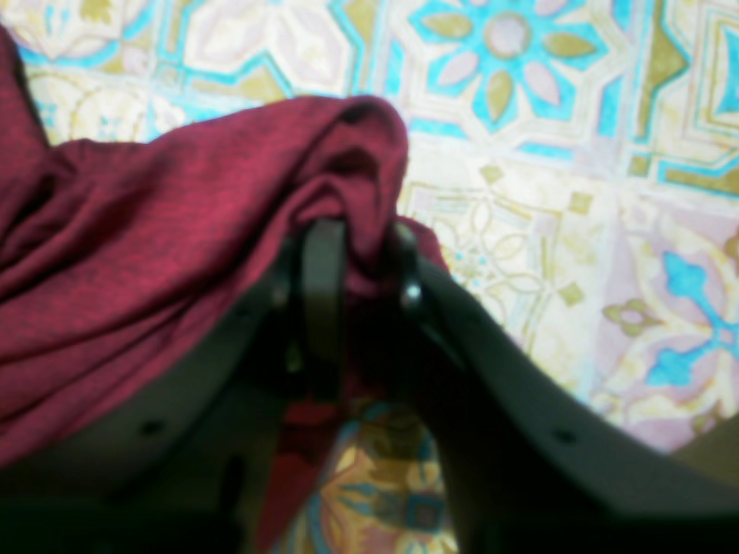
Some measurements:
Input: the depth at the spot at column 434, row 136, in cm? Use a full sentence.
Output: Seen from the camera, the spot at column 434, row 136 lies at a depth of 15.4 centimeters.
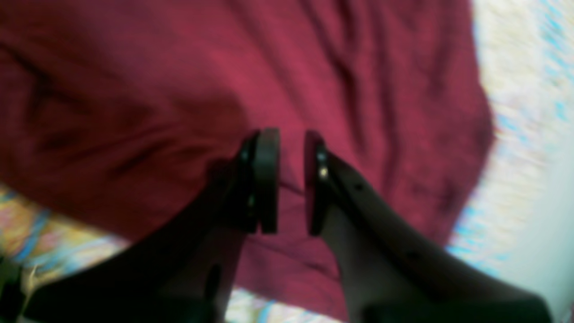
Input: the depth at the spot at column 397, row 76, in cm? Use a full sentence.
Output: Seen from the camera, the spot at column 397, row 76 lies at a depth of 19.8 centimeters.
